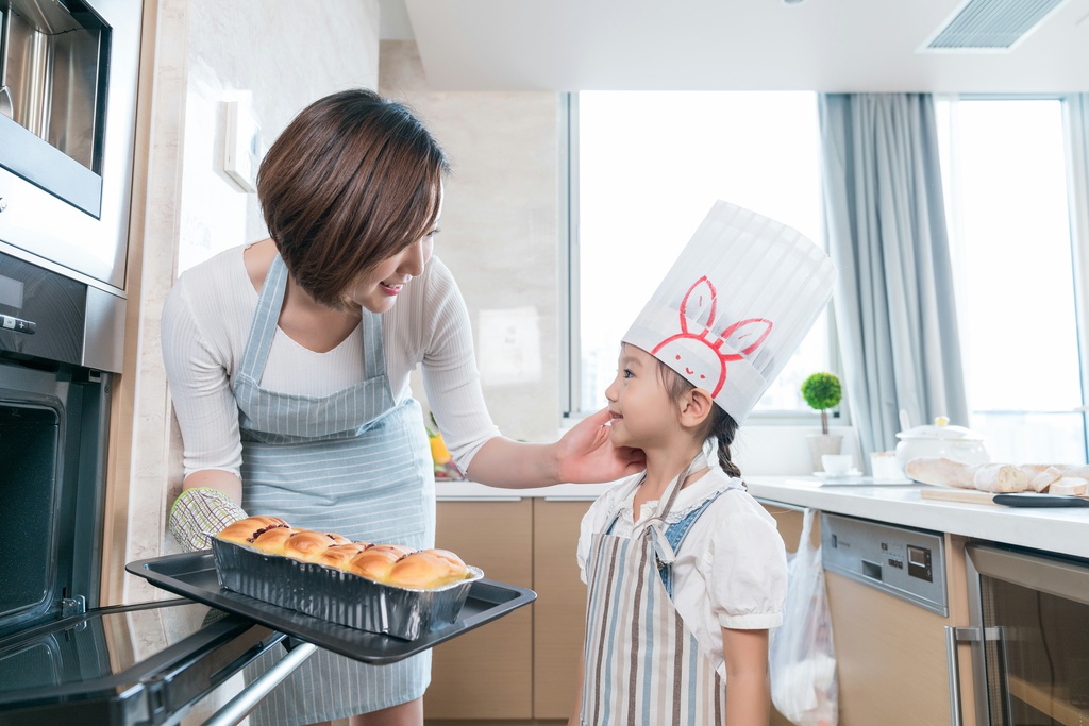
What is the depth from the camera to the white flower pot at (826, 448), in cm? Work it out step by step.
Edges: (822, 433), (822, 471)
Actual size across the line of sight: about 14.7 cm
Apparent size = 471 - 433 = 38 px
Focal length: about 780 px
Distance from the camera = focal length * actual size / apparent size = 780 * 14.7 / 38 = 301.7 cm
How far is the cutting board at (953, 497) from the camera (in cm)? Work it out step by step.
Edges: (919, 492), (993, 499)
Actual size across the line of sight: about 12.1 cm
Apparent size = sqrt((993 - 919)^2 + (499 - 492)^2) = 74 px
Distance from the camera = focal length * actual size / apparent size = 780 * 12.1 / 74 = 127.5 cm
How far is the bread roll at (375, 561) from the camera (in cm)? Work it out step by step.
Edges: (353, 557), (404, 556)
Actual size across the line of sight: about 4.5 cm
Apparent size = sqrt((404 - 353)^2 + (557 - 556)^2) = 51 px
Distance from the camera = focal length * actual size / apparent size = 780 * 4.5 / 51 = 68.8 cm
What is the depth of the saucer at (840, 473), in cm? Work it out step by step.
Edges: (813, 474), (862, 474)
Actual size across the line of sight: about 16.3 cm
Apparent size = 862 - 813 = 49 px
Distance from the camera = focal length * actual size / apparent size = 780 * 16.3 / 49 = 259.5 cm
